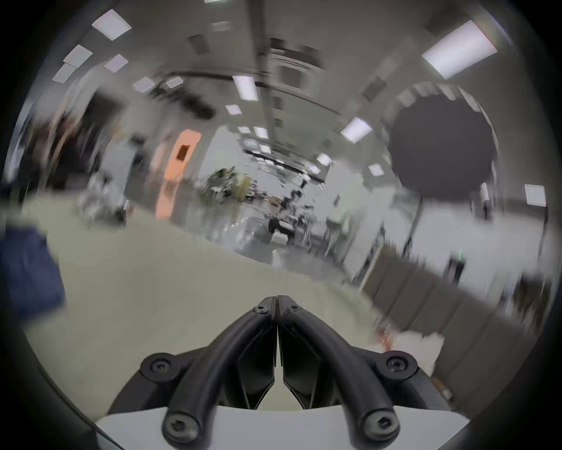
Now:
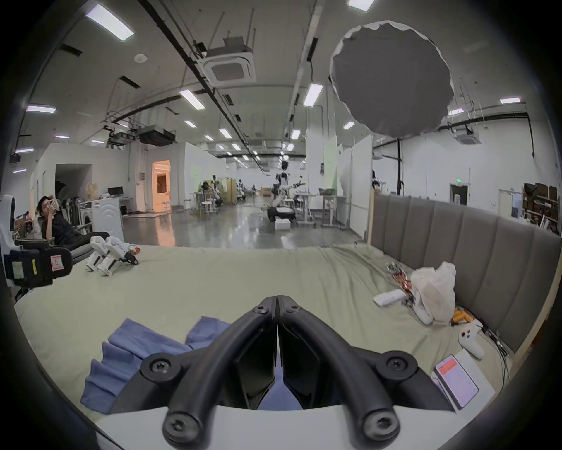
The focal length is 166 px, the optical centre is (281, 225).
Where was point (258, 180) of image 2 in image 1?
[272, 188]
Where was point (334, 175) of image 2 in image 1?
[345, 211]
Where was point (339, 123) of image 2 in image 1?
[367, 163]
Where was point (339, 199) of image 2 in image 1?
[342, 235]
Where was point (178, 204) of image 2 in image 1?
[189, 178]
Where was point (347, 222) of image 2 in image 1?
[341, 259]
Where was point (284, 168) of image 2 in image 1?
[301, 186]
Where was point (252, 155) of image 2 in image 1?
[276, 163]
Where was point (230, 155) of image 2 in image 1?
[256, 154]
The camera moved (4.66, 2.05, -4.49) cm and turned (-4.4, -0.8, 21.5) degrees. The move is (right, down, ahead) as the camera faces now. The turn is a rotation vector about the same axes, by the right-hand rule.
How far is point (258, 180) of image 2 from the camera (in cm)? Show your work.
In image 1: (272, 188)
Lens distortion: small
Corrected for the turn = (272, 188) rotated by (4.4, 0.8, -21.5) degrees = (259, 180)
Shift in x = 259 − 258 = 1 px, too small to triangulate
Estimated depth ≈ 702.9 cm
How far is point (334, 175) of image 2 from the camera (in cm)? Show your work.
In image 1: (345, 211)
Lens distortion: small
Corrected for the turn = (345, 211) rotated by (4.4, 0.8, -21.5) degrees = (336, 175)
Shift in x = 336 − 334 = 2 px, too small to triangulate
Estimated depth ≈ 363.3 cm
